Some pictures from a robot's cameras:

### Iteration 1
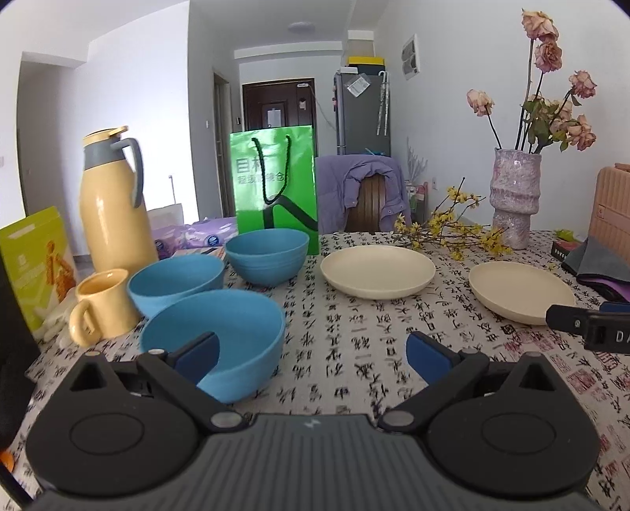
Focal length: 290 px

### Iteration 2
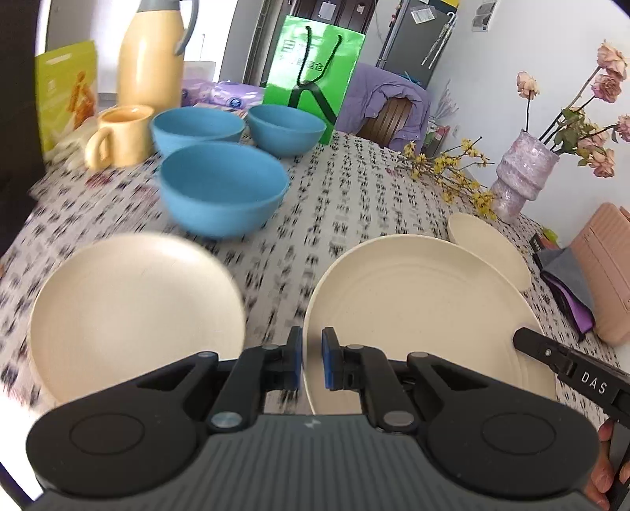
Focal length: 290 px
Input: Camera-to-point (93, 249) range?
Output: Approximately 22.8 cm.
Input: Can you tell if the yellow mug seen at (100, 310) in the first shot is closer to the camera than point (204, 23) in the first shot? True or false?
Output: True.
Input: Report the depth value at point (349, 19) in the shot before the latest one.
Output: Approximately 259.6 cm.
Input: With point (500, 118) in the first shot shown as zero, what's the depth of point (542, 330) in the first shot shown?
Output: Approximately -70.9 cm.
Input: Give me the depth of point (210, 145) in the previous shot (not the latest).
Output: Approximately 303.6 cm.
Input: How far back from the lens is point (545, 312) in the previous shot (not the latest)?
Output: Approximately 35.1 cm.
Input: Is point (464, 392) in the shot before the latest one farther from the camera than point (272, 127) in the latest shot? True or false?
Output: False.
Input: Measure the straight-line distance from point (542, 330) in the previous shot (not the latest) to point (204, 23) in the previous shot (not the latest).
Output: Approximately 379.8 cm.
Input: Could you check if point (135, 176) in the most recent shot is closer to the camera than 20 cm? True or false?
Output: False.
